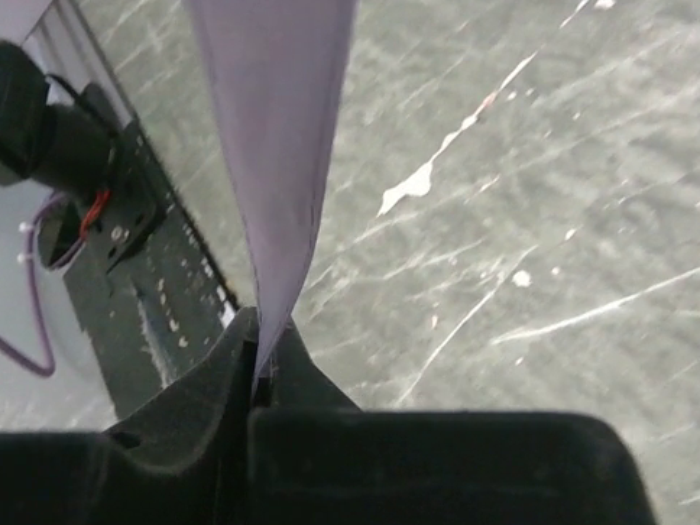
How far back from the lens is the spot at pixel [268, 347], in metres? 0.109 metres
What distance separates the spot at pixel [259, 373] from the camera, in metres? 0.100 metres
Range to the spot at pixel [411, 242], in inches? 13.2 inches
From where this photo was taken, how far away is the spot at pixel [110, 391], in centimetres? 42.6 centimetres
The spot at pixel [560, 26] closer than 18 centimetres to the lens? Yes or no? no
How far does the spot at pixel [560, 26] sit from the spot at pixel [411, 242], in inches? 5.2 inches
